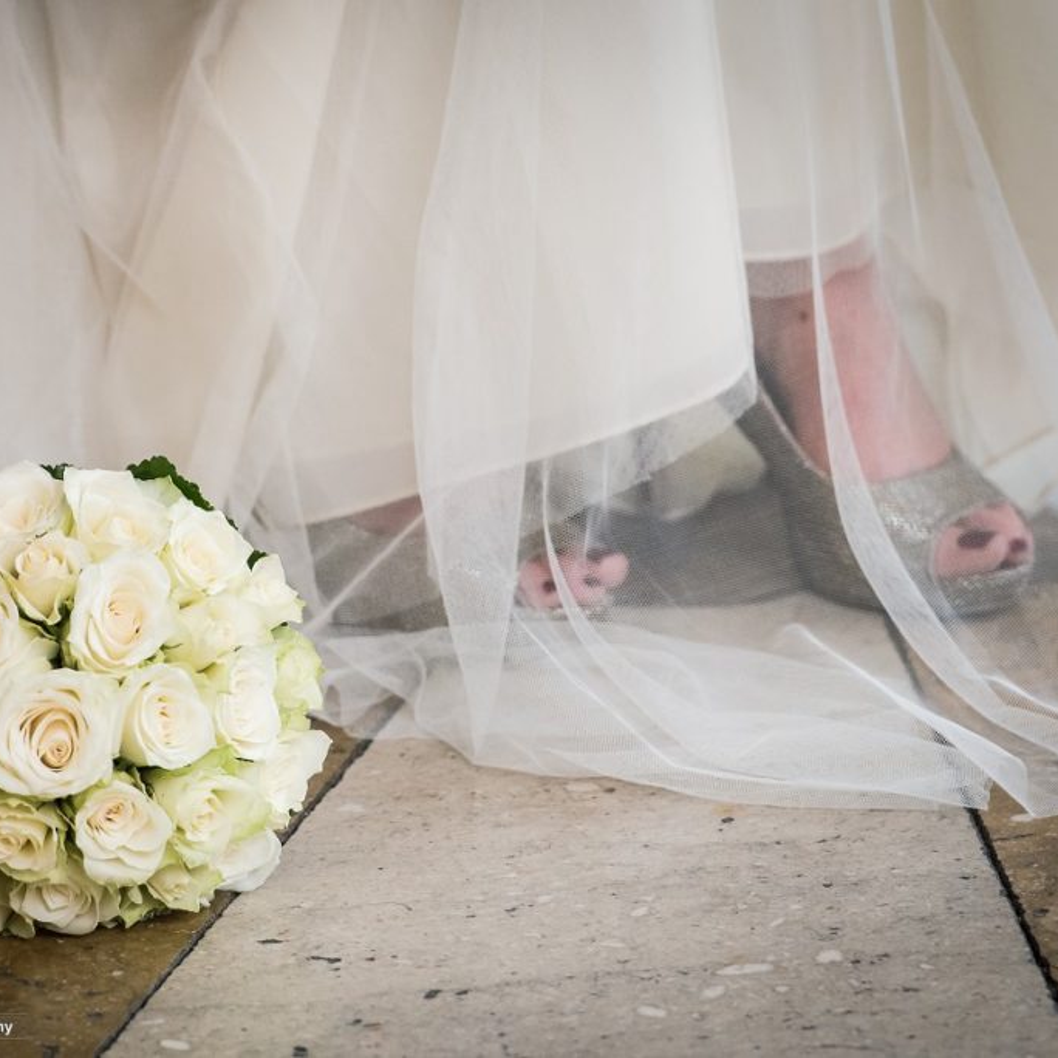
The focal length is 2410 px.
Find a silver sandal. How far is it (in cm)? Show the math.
Location: (901, 518)
Opposite edges: (738, 423), (1024, 588)
Size in the image = √((1024 − 738)² + (588 − 423)²) = 330 px
Actual size ≈ 17.0 cm
Depth = focal length × actual size / size in the image = 2410 × 17.0 / 330 = 124.2 cm
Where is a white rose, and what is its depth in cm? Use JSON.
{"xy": [47, 732], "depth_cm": 104.8}
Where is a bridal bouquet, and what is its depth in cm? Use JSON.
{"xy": [64, 706], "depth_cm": 105.0}
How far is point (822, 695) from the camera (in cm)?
124.5
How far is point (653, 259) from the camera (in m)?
1.24
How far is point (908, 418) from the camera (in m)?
1.24
